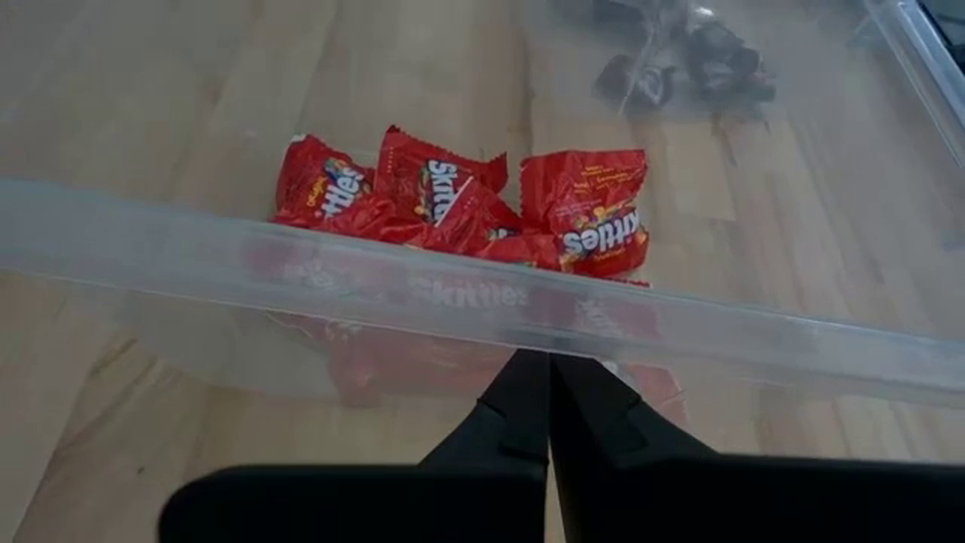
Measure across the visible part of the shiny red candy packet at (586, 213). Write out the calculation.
Physical size ≈ 6.1 cm
Edge pixels: (524, 215), (639, 213)
Size in pixels = √((639 - 524)² + (215 - 213)²) = 115 px
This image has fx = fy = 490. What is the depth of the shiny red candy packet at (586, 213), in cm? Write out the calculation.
Distance from the camera = focal length × physical size / size in pixels = 490 × 6.1 / 115 = 26.0 cm
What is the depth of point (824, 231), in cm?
32.4
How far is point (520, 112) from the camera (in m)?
0.322
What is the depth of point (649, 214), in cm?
29.9
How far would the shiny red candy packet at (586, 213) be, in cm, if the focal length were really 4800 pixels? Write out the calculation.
Distance from the camera = focal length × physical size / size in pixels = 4800 × 6.1 / 115 = 254.6 cm
